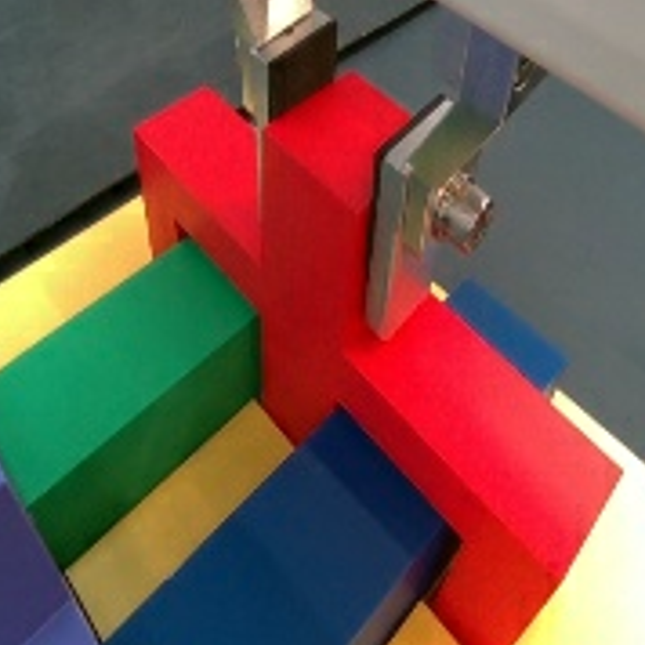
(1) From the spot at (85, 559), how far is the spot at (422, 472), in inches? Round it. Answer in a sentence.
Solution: Measured point to point, the spot at (85, 559) and the spot at (422, 472) are 4 inches apart.
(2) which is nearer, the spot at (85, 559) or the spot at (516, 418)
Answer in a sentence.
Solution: Of the two, the spot at (85, 559) and the spot at (516, 418), the one nearest the camera is the spot at (516, 418).
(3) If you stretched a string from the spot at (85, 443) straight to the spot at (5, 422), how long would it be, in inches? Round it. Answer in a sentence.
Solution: The distance of the spot at (85, 443) from the spot at (5, 422) is about 1 inch.
